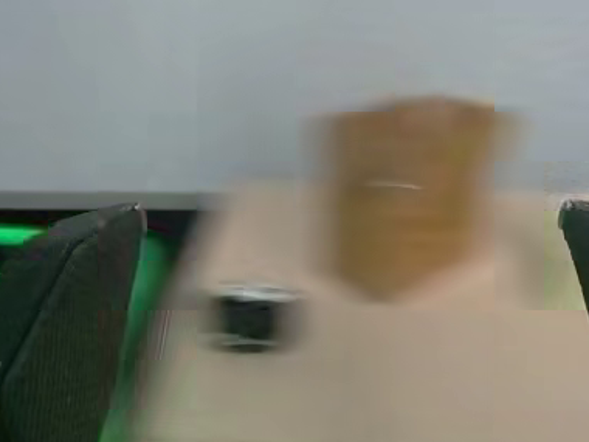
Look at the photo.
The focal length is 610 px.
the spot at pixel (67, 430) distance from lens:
7.1 centimeters.
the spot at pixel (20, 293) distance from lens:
6.9 centimeters.
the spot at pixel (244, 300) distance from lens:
44.0 centimeters.
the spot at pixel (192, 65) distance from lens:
77.3 centimeters.
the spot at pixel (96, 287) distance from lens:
8.1 centimeters.
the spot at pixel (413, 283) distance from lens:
46.1 centimeters.
